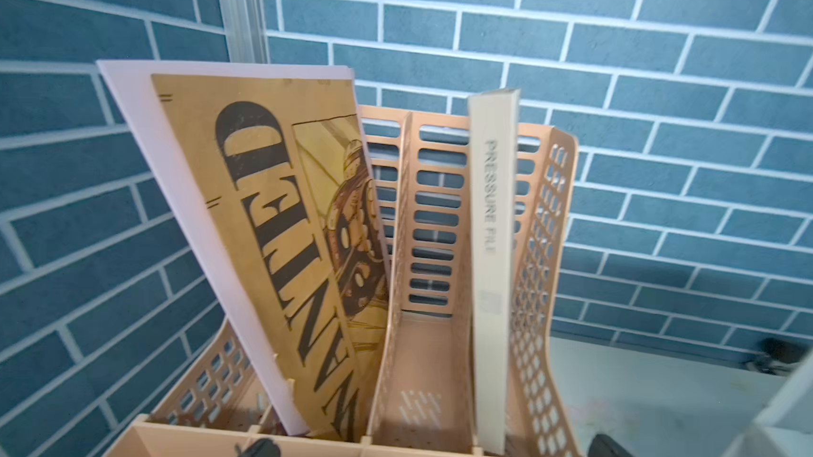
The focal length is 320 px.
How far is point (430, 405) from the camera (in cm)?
36.3
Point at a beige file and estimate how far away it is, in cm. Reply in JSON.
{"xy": [490, 260], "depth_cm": 17.0}
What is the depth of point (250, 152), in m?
0.19
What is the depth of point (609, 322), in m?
0.50
